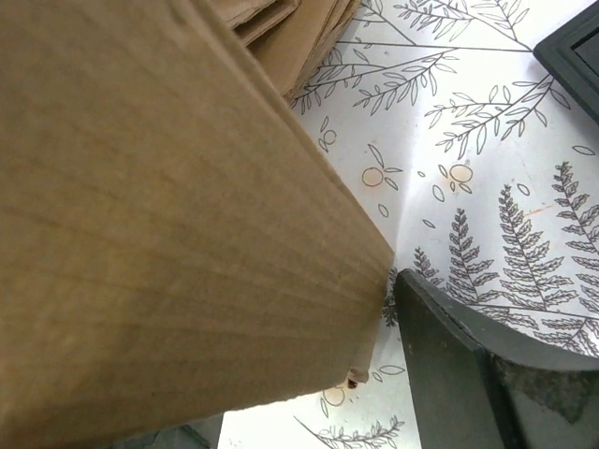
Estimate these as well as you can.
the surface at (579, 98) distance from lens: 0.12 meters.
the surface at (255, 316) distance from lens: 0.08 meters.
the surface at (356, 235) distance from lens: 0.12 meters.
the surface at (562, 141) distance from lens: 0.14 meters.
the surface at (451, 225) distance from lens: 0.15 meters.
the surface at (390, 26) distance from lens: 0.17 meters.
